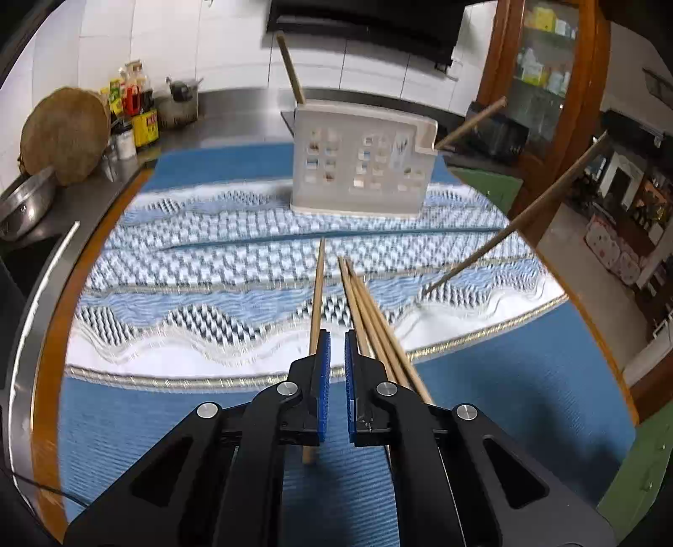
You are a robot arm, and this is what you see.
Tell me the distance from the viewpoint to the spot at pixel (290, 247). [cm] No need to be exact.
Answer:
29 centimeters.
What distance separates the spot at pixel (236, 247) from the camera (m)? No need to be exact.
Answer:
0.28 meters.
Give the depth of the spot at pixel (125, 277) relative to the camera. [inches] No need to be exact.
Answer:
8 inches.
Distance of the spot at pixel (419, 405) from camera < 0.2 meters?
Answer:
Yes.
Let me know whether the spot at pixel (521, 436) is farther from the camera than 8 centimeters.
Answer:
Yes.
